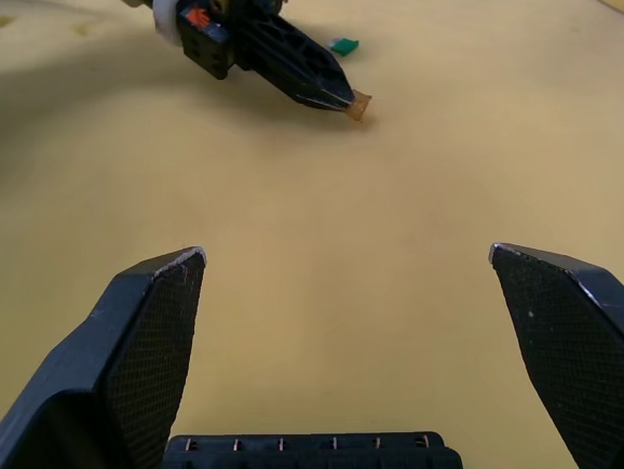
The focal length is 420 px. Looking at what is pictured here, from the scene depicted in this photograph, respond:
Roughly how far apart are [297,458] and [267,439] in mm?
13

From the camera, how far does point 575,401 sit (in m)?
0.073

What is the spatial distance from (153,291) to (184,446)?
91mm

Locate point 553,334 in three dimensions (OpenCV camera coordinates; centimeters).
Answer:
(4.5, 1.9, 8.0)

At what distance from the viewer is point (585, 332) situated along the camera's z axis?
0.070 m

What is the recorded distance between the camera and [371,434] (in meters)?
0.145

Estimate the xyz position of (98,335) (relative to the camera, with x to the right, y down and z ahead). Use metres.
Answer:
(-0.031, 0.015, 0.062)

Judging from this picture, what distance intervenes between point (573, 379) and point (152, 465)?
7.3 cm

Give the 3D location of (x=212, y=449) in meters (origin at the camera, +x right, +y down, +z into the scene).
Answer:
(-0.033, 0.070, 0.139)

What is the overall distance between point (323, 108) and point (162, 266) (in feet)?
0.691

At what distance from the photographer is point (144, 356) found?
0.221 feet

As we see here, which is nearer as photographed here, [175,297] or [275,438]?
[175,297]

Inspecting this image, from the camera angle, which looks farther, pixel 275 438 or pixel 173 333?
pixel 275 438

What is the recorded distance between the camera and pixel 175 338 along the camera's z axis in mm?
82

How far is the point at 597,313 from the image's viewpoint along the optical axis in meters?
0.067

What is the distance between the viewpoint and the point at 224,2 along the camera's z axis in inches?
9.12

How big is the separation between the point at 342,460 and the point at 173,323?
0.283ft

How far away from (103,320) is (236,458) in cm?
9.1

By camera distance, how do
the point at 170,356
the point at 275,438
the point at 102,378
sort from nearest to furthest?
1. the point at 102,378
2. the point at 170,356
3. the point at 275,438

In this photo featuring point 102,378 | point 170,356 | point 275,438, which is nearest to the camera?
point 102,378

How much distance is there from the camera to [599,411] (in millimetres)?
67

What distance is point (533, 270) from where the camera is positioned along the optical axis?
0.087 meters

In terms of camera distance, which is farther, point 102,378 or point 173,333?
point 173,333
